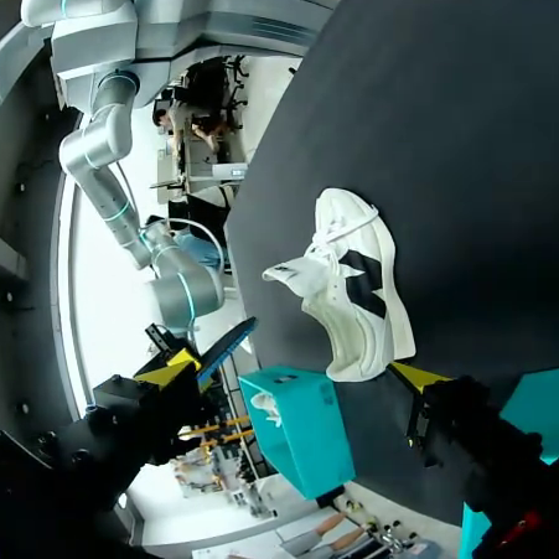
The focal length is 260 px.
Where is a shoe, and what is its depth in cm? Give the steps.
Location: (341, 279)
Edge pixels: (307, 313), (394, 255)
Span in pixels = sqrt((394 - 307)**2 + (313 - 255)**2) = 105 px
Real span ~ 14.5 cm
Distance = focal length * real span / span in pixels = 260 * 14.5 / 105 = 35.9 cm
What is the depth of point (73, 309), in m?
2.475
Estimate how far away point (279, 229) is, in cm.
67.5
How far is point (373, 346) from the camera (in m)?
0.309
